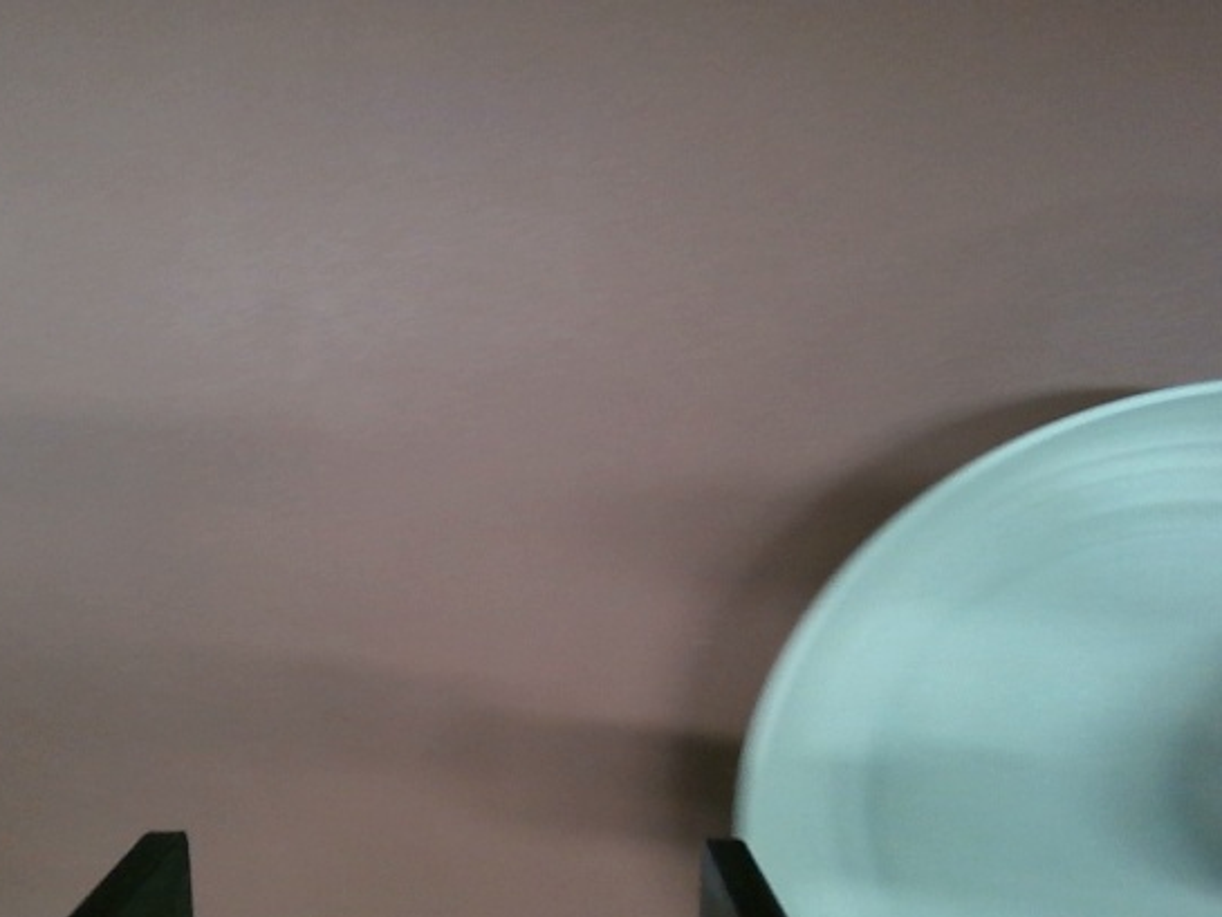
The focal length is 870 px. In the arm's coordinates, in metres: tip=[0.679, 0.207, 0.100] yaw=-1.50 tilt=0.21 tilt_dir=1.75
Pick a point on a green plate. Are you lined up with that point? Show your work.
Green plate: pixel (996, 693)
Where the gripper would land: (541, 692)
Gap right in the image ~ 0.126 m
Gap up in the image ~ 0.007 m
Image right, in the arm's axes = (cos(yaw), sin(yaw)) = (cos(-1.50), sin(-1.50)) = (0.071, -0.997)
Image up, in the arm's axes = (-sin(yaw), cos(yaw)) = (0.997, 0.071)
Move = gap right * image right + gap up * image up = 0.126 * (0.071, -0.997) + 0.007 * (0.997, 0.071) = (0.016, -0.125) m
Target = tip + move = (0.679, 0.207) + (0.016, -0.125) = (0.695, 0.082) m
Distance to move = sqrt(0.016**2 + (-0.125)**2) = 0.126 m
Lined up (within 0.02 m)? 0.126 >= 0.02, so no
